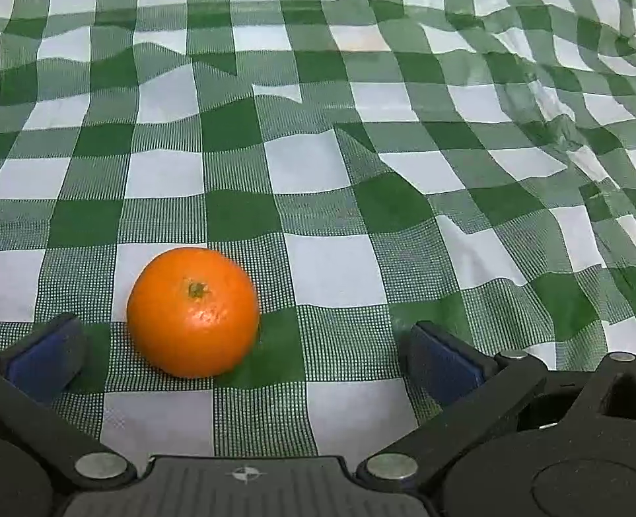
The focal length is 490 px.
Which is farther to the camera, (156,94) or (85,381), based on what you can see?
(156,94)

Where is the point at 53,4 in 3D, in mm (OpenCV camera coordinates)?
(-171, -166, 259)

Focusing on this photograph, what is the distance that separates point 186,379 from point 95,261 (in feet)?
0.189

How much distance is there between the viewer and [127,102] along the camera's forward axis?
0.231 metres

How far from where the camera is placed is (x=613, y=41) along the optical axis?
33.3 cm

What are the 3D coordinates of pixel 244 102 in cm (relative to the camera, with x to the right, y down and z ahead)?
(-3.5, -7.6, 23.0)

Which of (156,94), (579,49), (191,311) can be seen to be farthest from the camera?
(579,49)

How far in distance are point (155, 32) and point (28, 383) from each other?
9.62 inches

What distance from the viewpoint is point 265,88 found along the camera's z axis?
244mm

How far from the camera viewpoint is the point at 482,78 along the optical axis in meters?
0.278

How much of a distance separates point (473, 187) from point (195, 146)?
0.126 metres

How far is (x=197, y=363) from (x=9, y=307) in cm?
7.3

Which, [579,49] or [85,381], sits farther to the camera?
[579,49]

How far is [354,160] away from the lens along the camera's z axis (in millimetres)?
212

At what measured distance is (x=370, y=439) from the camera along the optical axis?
0.132 meters

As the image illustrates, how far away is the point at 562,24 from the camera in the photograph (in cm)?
31.7

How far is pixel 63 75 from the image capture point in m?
0.236

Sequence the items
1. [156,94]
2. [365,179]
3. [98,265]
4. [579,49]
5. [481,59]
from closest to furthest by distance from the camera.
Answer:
[98,265] → [365,179] → [156,94] → [481,59] → [579,49]

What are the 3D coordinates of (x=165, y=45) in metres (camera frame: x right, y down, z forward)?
(-0.087, -0.124, 0.259)

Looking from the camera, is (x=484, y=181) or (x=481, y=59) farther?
(x=481, y=59)

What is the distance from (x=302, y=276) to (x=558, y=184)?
0.446 ft

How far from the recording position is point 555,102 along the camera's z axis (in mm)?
277

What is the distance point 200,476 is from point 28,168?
0.188m
